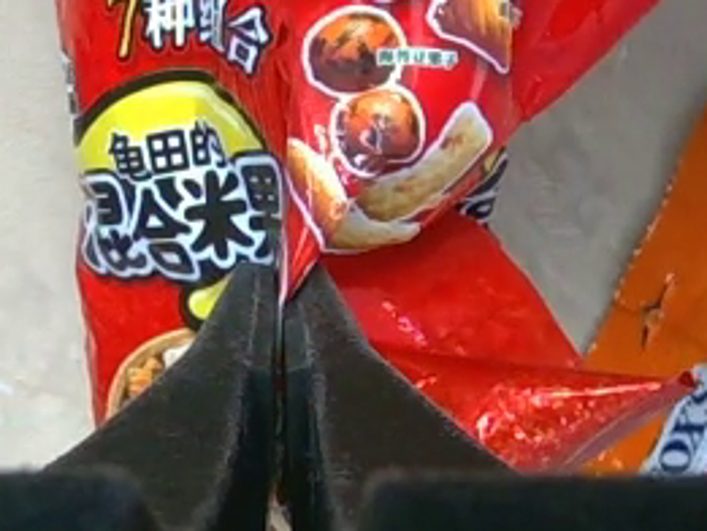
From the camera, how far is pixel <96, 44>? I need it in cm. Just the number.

15.8

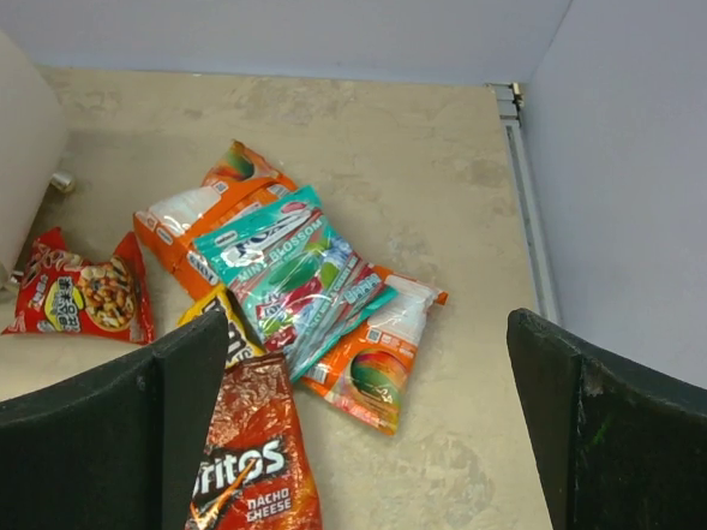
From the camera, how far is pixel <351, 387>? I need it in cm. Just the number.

44.0

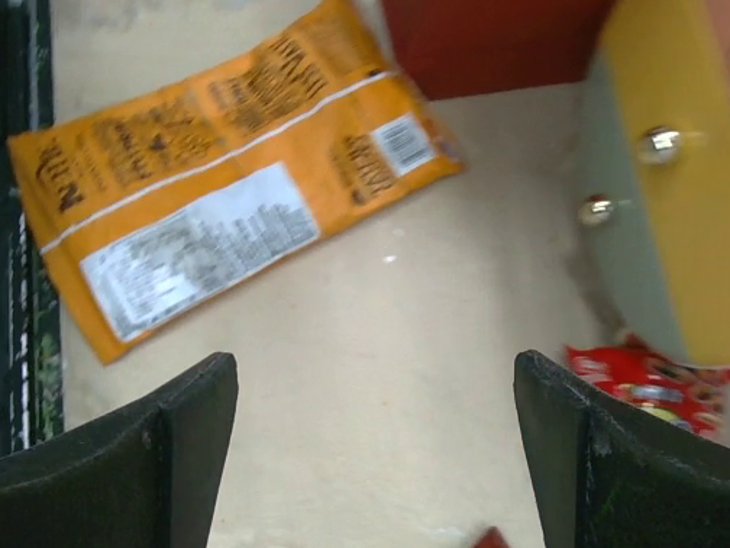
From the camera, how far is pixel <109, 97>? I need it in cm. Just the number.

44.9

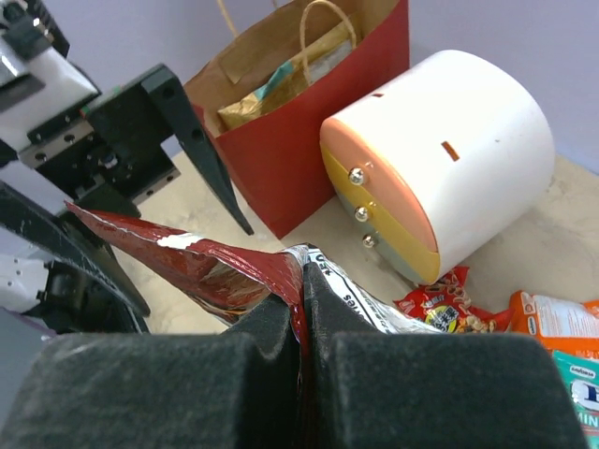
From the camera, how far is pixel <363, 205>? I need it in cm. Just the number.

47.7

